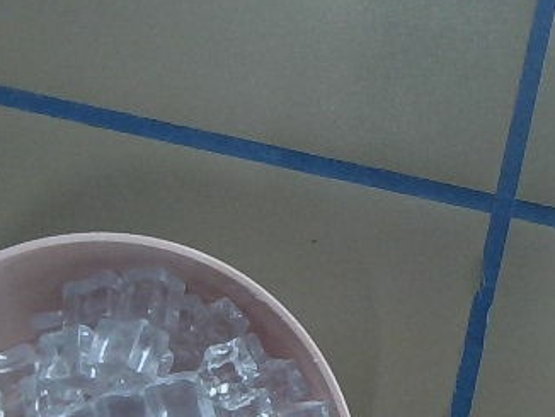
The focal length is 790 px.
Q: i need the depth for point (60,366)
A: 34.2 cm
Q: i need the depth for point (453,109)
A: 40.1 cm
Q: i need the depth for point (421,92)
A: 40.4 cm
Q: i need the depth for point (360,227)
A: 39.7 cm
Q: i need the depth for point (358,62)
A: 40.9 cm
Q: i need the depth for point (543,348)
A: 37.9 cm
